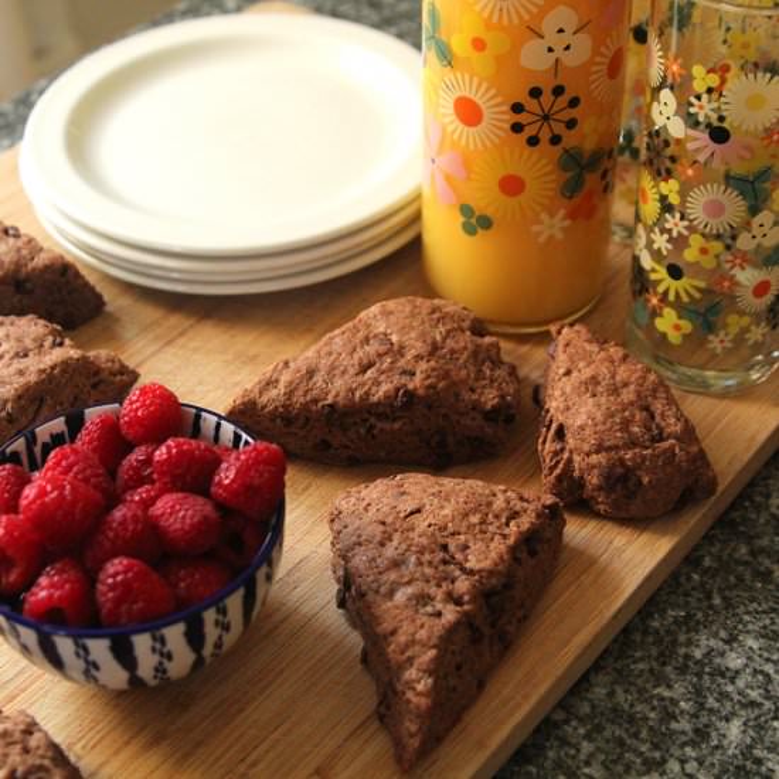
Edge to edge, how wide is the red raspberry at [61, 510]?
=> 2.1 cm, roughly.
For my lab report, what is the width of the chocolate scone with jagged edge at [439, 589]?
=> 6.0 cm or so.
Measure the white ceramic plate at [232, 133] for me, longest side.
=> Maybe 16.0 cm.
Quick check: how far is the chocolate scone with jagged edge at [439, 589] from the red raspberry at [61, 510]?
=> Around 11.4 cm, point to point.
